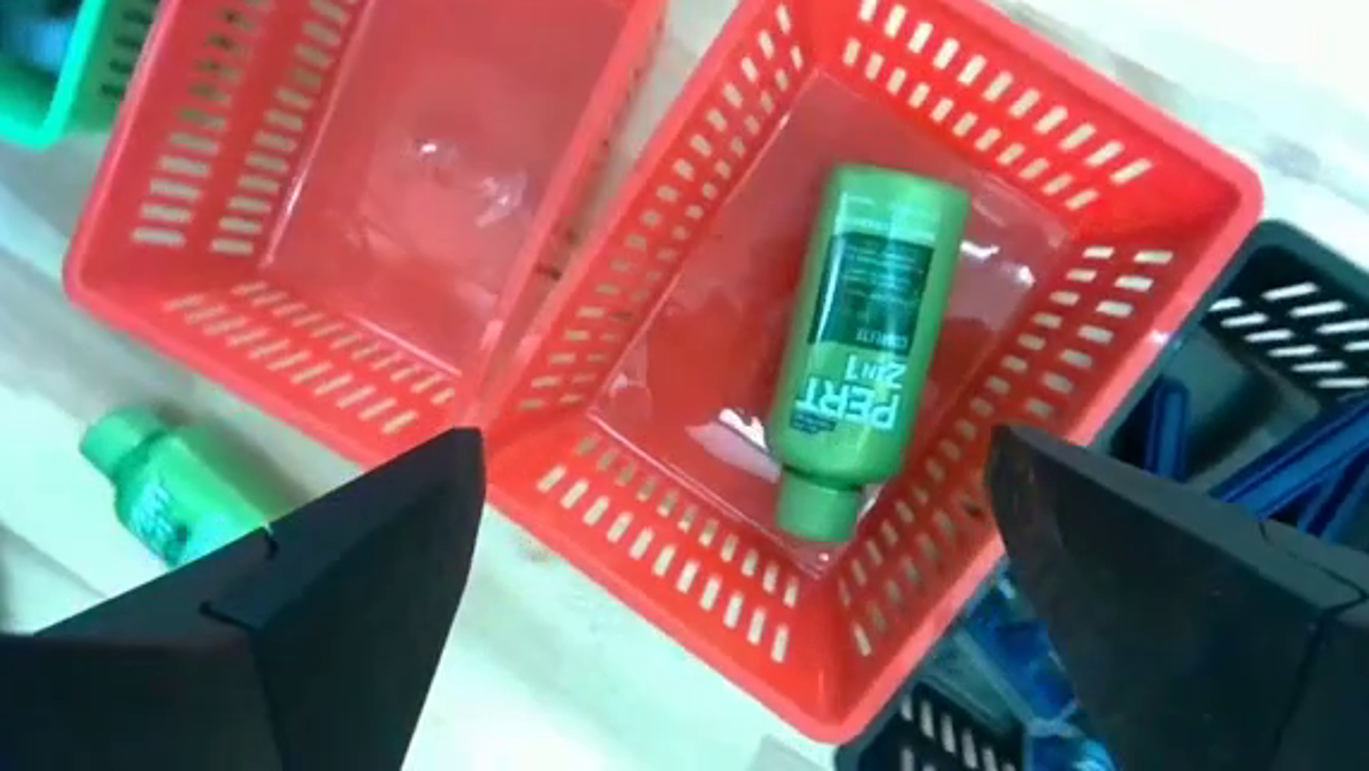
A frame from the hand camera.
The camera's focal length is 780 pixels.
Input: Compared to the green bottle, is the red basket located at column 1164, row 195 more to the left or to the right in this photo?
1. right
2. left
Output: 1
Input: Is the 2 cm opening of the gripper too small for the green bottle?
1. No
2. Yes
Output: 2
Input: Say whether the green bottle appears up or down from the red basket located at column 1164, row 195 in the image.
1. down
2. up
Output: 1
